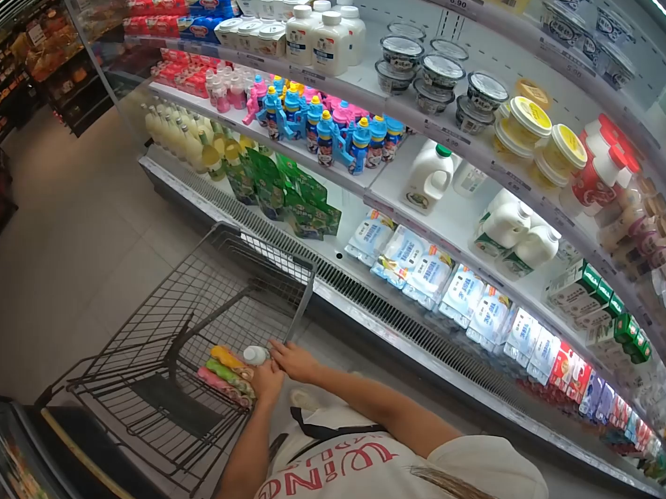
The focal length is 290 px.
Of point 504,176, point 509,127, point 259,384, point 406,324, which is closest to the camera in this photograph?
point 509,127

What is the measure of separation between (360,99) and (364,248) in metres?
0.603

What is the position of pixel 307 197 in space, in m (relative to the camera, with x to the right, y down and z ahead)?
(-0.094, -0.194, 1.059)

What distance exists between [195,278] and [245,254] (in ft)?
0.690

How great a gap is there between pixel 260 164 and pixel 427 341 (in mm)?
941

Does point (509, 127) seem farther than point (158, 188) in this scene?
No

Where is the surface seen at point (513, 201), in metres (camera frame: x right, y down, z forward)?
(0.442, -0.115, 0.598)

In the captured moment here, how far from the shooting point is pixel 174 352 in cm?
96.1

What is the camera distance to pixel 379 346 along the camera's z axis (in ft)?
4.104

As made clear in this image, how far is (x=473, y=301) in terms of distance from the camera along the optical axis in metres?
0.884

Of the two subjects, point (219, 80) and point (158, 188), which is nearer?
point (219, 80)

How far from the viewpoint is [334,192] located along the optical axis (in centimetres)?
122.3

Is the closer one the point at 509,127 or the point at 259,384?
the point at 509,127

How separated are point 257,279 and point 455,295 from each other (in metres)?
0.727

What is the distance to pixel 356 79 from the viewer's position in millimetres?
562

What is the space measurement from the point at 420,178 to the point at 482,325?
53.5 cm

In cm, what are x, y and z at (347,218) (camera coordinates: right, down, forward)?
(5.7, -12.2, 115.1)

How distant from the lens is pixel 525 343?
0.765 metres

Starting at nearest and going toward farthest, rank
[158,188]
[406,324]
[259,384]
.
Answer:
[259,384], [406,324], [158,188]

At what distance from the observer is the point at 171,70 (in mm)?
959

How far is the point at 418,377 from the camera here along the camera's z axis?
3.818ft

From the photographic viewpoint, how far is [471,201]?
0.856m

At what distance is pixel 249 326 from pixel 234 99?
2.788ft
